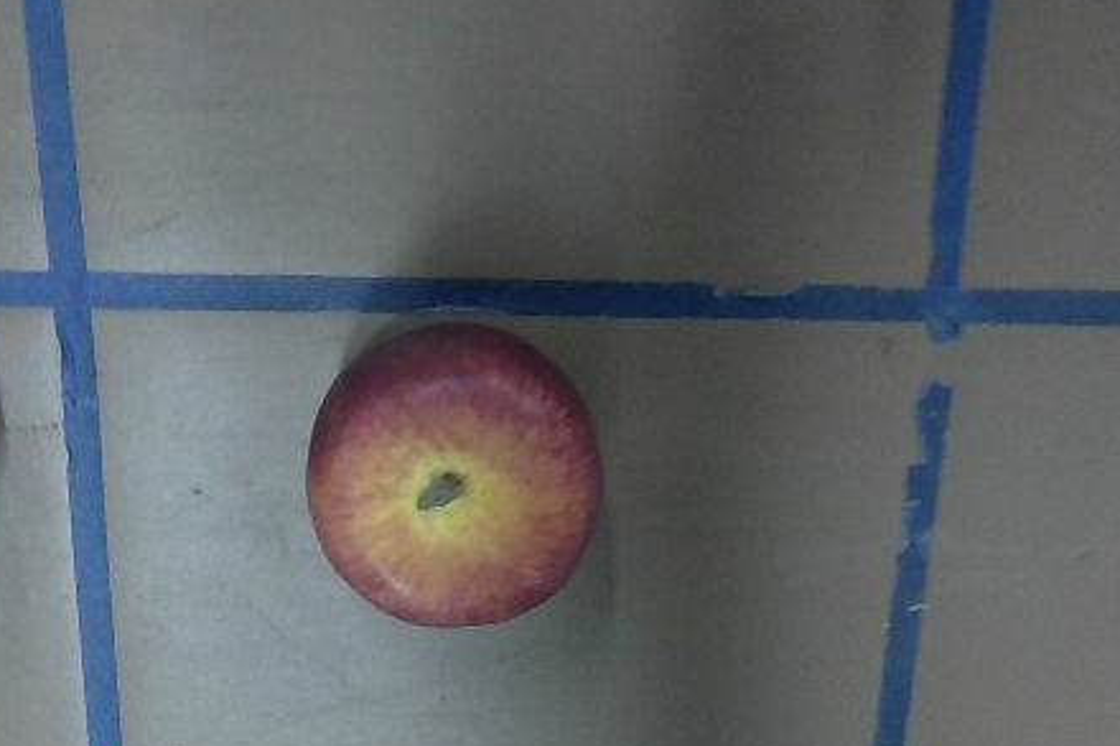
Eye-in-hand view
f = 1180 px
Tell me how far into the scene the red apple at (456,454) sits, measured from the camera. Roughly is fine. Around 0.27 meters.
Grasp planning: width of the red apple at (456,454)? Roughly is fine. 0.07 meters or so.
